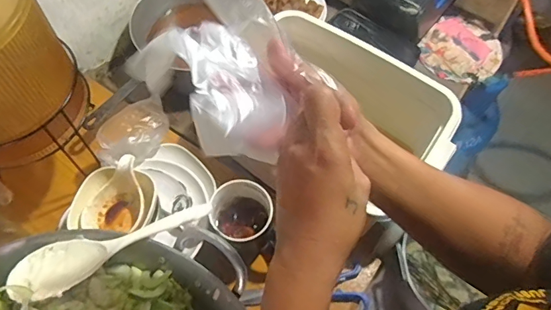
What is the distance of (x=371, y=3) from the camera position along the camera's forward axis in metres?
0.887

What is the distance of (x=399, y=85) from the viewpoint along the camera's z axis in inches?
26.81

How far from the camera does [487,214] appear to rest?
0.380 m

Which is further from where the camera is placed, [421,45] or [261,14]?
[421,45]

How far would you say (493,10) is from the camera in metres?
0.978

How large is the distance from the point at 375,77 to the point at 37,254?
54.1cm

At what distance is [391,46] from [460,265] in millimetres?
601

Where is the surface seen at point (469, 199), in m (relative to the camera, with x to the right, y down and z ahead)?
(0.168, 0.038, 0.385)

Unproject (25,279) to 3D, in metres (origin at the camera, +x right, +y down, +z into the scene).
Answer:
(-0.282, 0.140, 0.477)

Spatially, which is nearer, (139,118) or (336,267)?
(336,267)

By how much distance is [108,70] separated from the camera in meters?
0.876

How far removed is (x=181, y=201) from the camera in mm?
621

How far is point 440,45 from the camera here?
0.901m

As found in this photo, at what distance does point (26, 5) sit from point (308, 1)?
634 millimetres

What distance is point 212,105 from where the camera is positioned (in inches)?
10.48

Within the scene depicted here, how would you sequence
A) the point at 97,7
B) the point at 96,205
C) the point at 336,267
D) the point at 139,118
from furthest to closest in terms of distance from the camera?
the point at 97,7
the point at 139,118
the point at 96,205
the point at 336,267

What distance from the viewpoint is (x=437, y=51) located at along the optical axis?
89.8 cm

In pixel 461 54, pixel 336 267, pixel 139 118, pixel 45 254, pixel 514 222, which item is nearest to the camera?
pixel 336 267

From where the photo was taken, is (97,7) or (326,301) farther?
(97,7)

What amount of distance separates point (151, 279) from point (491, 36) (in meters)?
0.837

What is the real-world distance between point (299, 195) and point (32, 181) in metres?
0.541

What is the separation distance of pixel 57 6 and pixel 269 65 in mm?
545

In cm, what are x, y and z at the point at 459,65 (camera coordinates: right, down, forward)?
(37.0, -18.0, 88.4)
